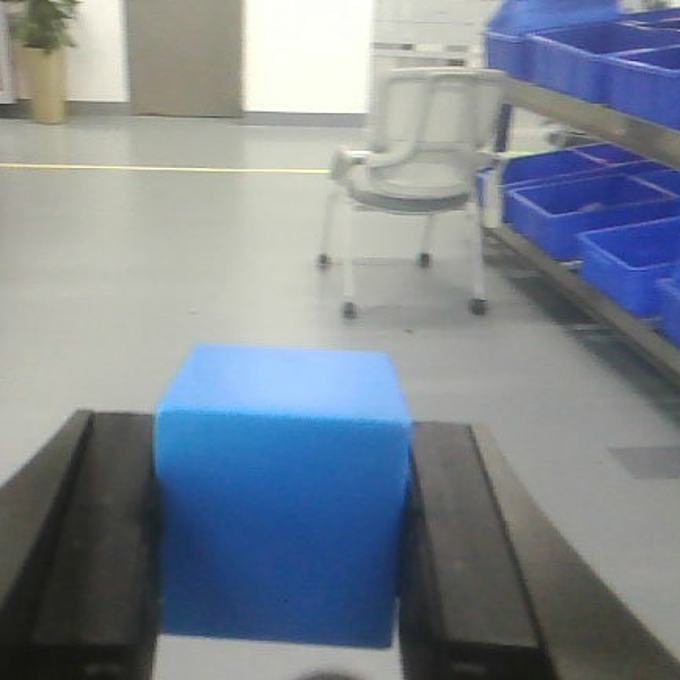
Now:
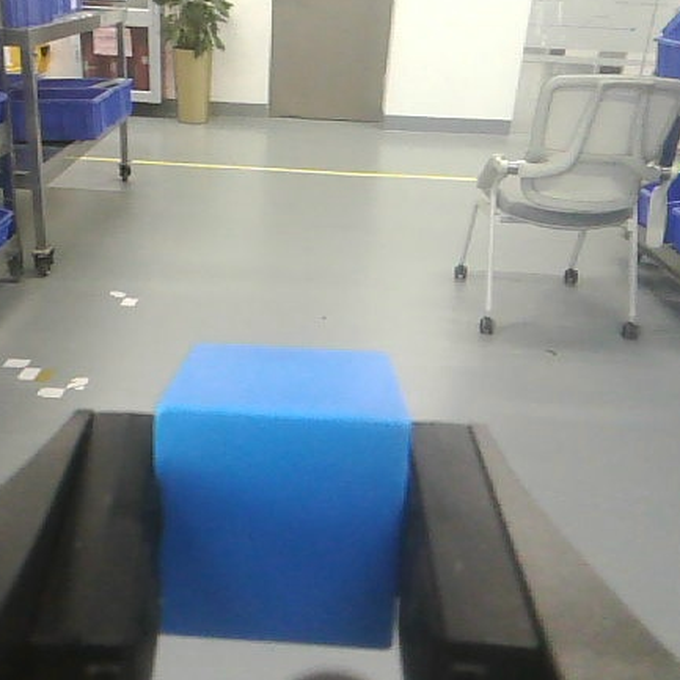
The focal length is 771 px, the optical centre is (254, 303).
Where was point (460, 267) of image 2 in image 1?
[322, 256]
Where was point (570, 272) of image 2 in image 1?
[422, 255]
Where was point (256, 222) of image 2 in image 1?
[119, 221]
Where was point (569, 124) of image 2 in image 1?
[409, 115]
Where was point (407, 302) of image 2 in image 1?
[272, 292]
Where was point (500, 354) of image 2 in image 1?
[363, 336]
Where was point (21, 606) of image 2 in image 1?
on the gripper
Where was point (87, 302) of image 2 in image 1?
out of view
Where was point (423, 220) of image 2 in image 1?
[284, 212]
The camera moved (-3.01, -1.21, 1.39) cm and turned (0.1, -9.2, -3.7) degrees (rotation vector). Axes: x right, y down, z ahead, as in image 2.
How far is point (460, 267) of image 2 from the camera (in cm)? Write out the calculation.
In image 1: (322, 256)
Lens distortion: small
Without the rotation = (322, 256) rotated by (-0.1, 9.2, 3.7) degrees = (453, 265)
Disparity in x = 453 − 460 = -7 px, too small to triangulate
Estimated depth ≈ 293.9 cm
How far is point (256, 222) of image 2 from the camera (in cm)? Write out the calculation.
In image 1: (119, 221)
Lens distortion: small
Without the rotation = (119, 221) rotated by (-0.1, 9.2, 3.7) degrees = (250, 219)
Disparity in x = 250 − 256 = -6 px, too small to triangulate
Estimated depth ≈ 351.7 cm
